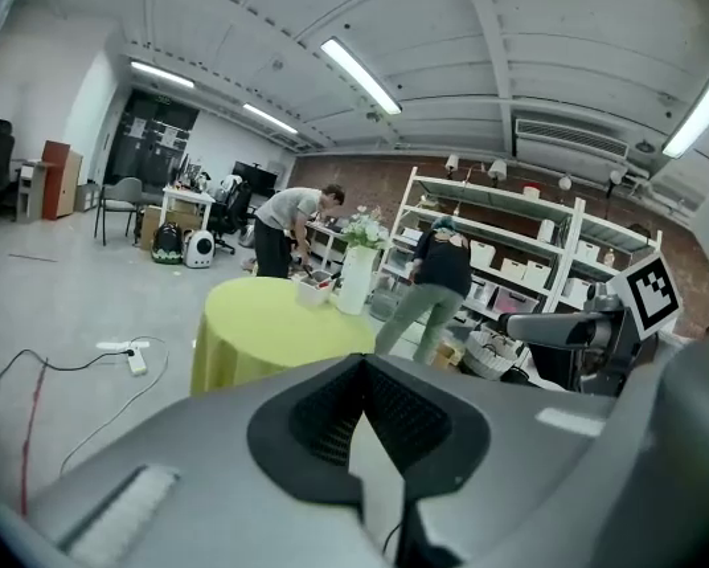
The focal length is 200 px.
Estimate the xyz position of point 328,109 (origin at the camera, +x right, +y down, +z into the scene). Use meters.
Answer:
(-0.480, -3.069, 2.754)

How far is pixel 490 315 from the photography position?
1.776m

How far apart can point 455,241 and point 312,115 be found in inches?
153.63

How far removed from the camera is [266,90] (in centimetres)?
242.8

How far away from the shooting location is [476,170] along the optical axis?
87.48 inches

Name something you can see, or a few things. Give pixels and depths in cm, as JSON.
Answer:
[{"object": "pen holder", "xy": [312, 289], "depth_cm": 62.8}, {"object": "table", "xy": [265, 331], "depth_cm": 43.3}]

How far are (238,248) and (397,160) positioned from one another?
316.6cm

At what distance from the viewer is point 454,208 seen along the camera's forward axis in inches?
97.89

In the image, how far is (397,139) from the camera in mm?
3043

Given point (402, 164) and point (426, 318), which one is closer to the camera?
point (426, 318)

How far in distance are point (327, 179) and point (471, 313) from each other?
13.307 ft

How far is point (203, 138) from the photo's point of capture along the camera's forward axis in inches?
123.98

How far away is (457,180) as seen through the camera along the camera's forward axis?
2.475 meters

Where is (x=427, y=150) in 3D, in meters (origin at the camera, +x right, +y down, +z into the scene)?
(1.184, -2.135, 2.677)

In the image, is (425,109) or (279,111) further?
(279,111)

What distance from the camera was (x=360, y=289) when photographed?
2.147 ft

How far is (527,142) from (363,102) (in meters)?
2.274

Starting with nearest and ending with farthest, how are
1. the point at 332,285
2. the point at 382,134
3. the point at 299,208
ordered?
the point at 332,285
the point at 299,208
the point at 382,134
